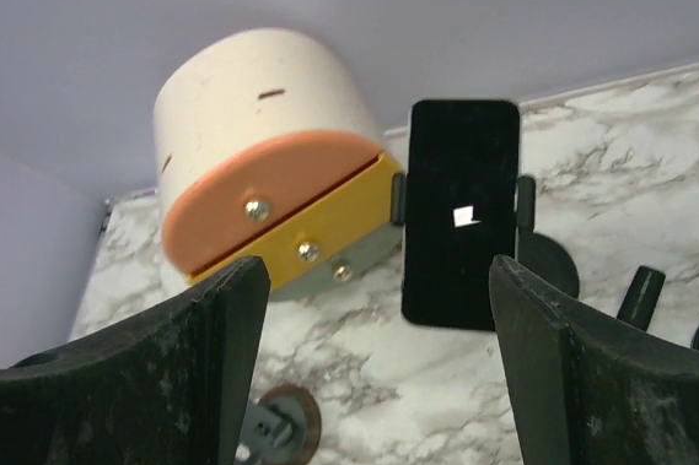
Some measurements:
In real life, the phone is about 14.1 centimeters long.
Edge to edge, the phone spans 6.8 centimeters.
